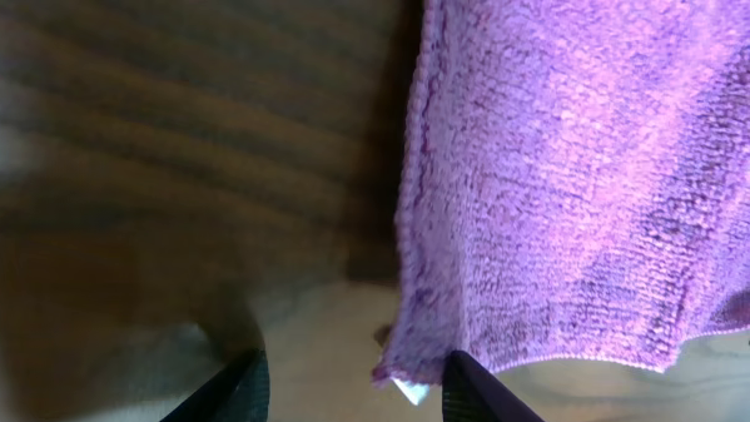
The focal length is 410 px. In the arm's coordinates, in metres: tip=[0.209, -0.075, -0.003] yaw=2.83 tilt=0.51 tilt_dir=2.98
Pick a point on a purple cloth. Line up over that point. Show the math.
Purple cloth: at (572, 214)
Spot straight below the gripper: (327, 341)
Gap right in the image ~ 0.083 m
Gap up in the image ~ 0.023 m
Image right, in the arm's axes = (cos(yaw), sin(yaw)) = (cos(2.83), sin(2.83)) = (-0.952, 0.307)
Image up, in the arm's axes = (-sin(yaw), cos(yaw)) = (-0.307, -0.952)
Move = gap right * image right + gap up * image up = 0.083 * (-0.952, 0.307) + 0.023 * (-0.307, -0.952) = (-0.086, 0.004) m
Goal = tip + move = (0.209, -0.075) + (-0.086, 0.004) = (0.123, -0.071) m
Length of the move = sqrt((-0.086)**2 + 0.004**2) = 0.086 m
Lined up to begin with (within 0.02 m)? 0.086 >= 0.02, so no
